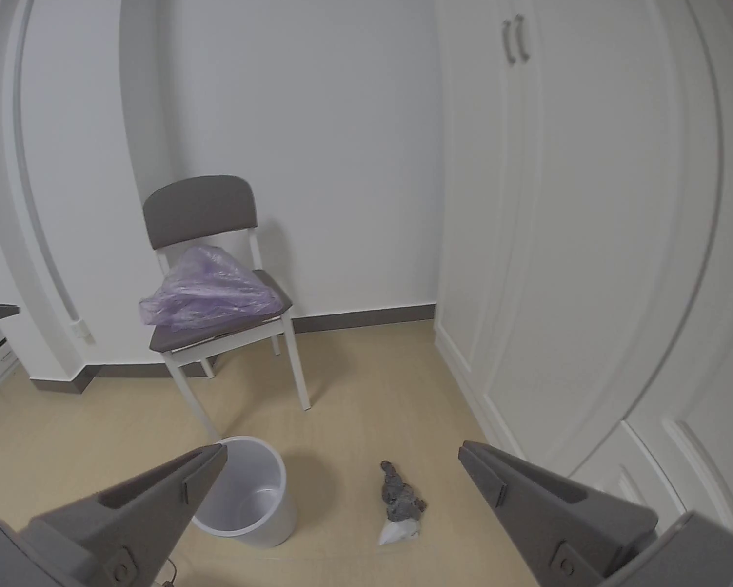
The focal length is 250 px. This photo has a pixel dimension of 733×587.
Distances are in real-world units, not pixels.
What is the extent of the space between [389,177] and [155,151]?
94.5cm

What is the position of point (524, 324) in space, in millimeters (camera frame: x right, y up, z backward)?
(363, -62, -528)

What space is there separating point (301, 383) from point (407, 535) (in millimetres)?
543

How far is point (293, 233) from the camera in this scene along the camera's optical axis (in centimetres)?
105.9

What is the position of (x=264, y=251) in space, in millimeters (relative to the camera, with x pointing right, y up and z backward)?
(-451, 193, -1066)

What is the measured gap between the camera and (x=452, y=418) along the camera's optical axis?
2.582 ft

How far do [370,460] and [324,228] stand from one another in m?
0.90

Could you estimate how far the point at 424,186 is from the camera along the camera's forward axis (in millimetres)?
1060

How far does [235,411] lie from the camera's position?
0.80m

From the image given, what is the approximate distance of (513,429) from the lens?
1.811ft

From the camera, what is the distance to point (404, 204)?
42.53 inches

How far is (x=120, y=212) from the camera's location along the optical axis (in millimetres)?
636

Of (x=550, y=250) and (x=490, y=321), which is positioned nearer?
(x=550, y=250)

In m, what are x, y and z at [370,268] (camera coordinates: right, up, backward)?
(0.019, 0.117, -1.182)

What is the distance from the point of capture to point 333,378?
0.97 meters

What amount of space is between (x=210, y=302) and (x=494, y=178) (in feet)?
2.51

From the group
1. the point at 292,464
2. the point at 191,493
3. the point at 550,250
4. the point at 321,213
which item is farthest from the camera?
the point at 321,213

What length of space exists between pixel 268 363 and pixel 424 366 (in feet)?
2.25

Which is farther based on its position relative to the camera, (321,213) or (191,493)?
(321,213)

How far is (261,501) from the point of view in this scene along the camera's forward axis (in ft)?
1.69

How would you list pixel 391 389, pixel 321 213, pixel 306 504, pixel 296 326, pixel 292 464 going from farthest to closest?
pixel 296 326 → pixel 321 213 → pixel 391 389 → pixel 292 464 → pixel 306 504

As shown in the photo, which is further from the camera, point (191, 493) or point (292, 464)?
point (292, 464)

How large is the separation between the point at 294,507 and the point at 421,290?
106.5 centimetres
